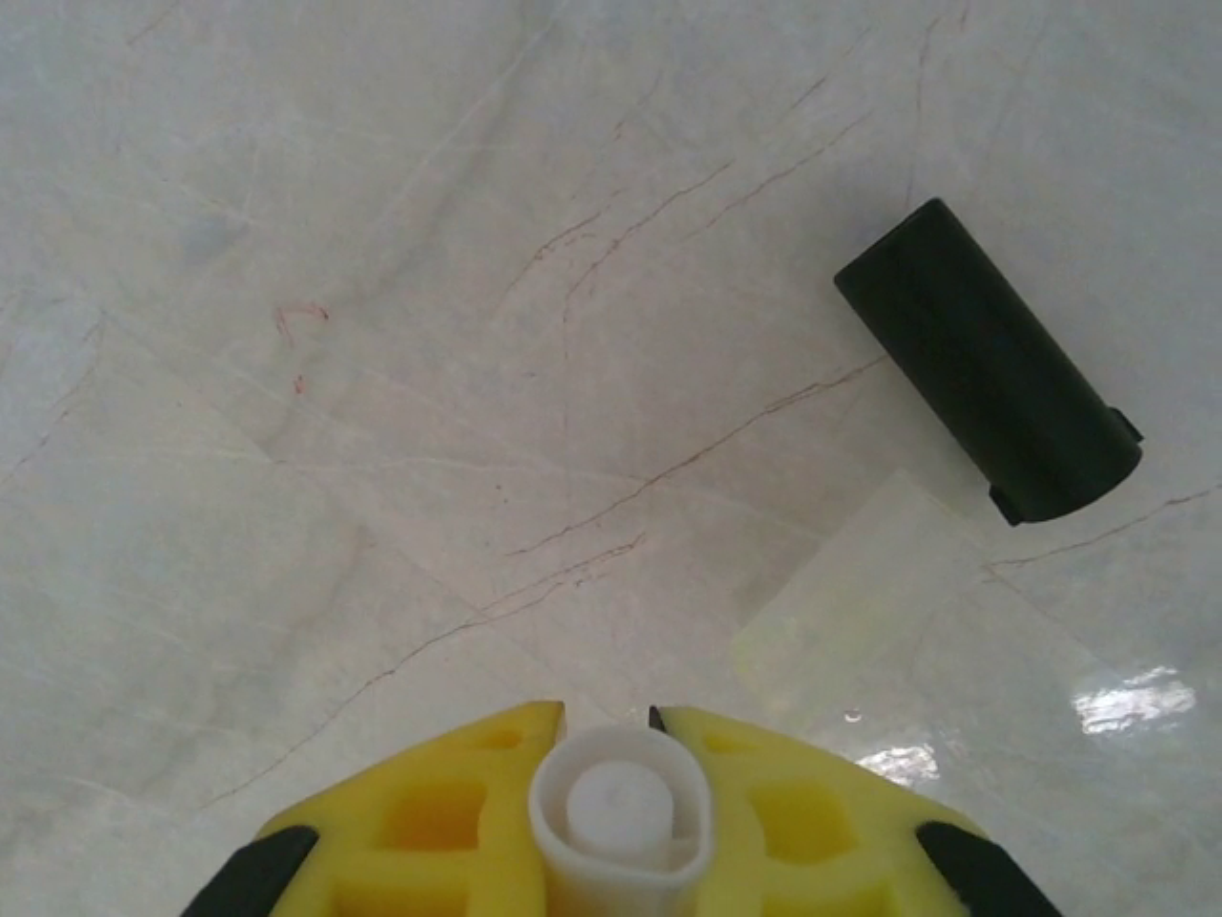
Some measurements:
[request] Where would the black cap at (1020,409) land, top or bottom, once the image is given a quarter-turn counterclockwise?
[reply] top
[request] Because of the black cap at (1020,409), which side of the frame is the risky lane, left or right?
[reply] right
